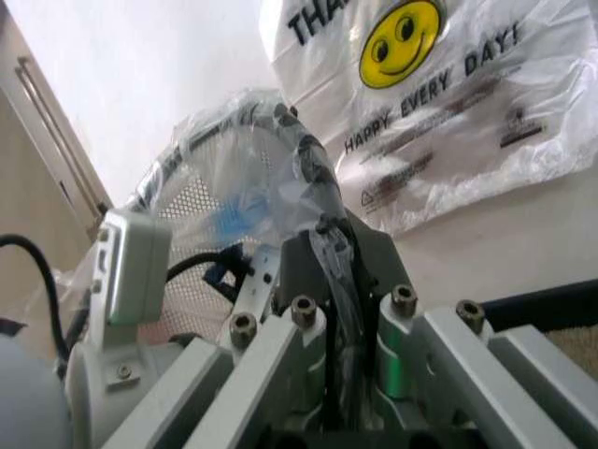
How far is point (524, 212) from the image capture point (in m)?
0.40

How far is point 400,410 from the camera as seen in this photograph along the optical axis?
0.299 feet

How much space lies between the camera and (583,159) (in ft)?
0.90

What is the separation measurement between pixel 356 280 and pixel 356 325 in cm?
1.2

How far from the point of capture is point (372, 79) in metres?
0.40

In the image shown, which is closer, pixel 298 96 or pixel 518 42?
pixel 518 42

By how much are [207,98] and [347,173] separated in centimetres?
28.9

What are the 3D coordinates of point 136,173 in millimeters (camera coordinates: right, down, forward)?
(-383, -98, 729)

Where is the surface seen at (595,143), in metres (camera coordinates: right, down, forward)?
(0.269, -0.057, 0.269)

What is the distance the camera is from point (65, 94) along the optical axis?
0.74 m

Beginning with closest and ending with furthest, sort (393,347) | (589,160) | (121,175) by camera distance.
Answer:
(393,347) → (589,160) → (121,175)

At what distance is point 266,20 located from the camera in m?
0.43

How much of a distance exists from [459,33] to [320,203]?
300mm

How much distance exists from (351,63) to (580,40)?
23.0 centimetres

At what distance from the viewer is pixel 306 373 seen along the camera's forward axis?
0.09 m

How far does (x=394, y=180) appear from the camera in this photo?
0.42 meters

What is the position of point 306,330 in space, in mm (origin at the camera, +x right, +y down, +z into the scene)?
(3, 22, 87)

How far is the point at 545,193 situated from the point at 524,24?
172 millimetres

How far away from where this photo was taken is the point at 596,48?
0.870ft

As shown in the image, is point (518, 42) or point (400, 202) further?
point (400, 202)

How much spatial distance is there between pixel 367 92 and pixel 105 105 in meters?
0.62

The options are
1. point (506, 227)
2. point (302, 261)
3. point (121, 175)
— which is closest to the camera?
point (302, 261)
